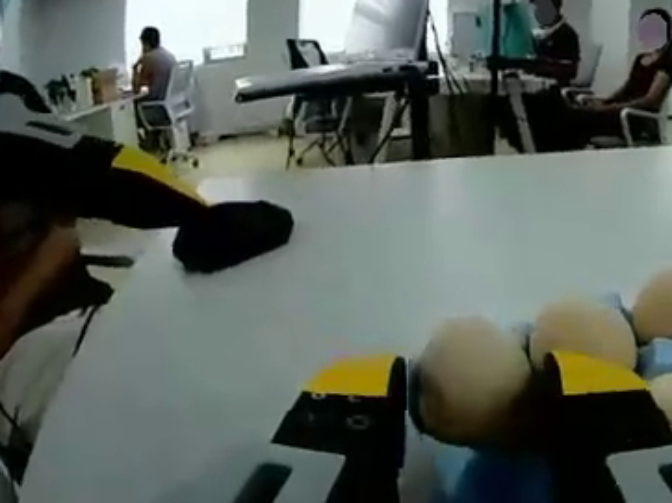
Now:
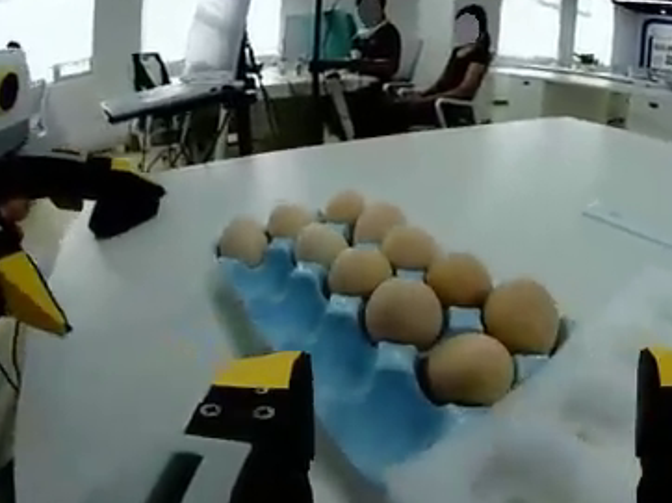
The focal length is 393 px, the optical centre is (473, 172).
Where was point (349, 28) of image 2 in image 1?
[529, 25]
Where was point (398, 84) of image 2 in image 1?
[577, 89]
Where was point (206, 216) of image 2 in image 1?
[374, 258]
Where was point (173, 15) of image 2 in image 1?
[332, 7]
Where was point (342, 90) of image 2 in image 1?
[521, 90]
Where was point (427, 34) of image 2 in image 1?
[605, 39]
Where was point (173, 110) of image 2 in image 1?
[332, 90]
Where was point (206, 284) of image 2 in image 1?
hidden
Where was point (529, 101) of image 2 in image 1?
out of view
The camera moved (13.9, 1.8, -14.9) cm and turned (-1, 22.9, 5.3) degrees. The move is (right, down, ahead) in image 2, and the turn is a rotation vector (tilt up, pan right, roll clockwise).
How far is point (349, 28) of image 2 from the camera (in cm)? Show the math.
Same point in image 1: (529, 25)
Lens distortion: too large to triangulate
Depth by eye ≈ 175.0 cm
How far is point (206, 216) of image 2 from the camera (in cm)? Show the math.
Same point in image 1: (374, 258)
Lens distortion: too large to triangulate
Depth by eye ≈ 36.9 cm
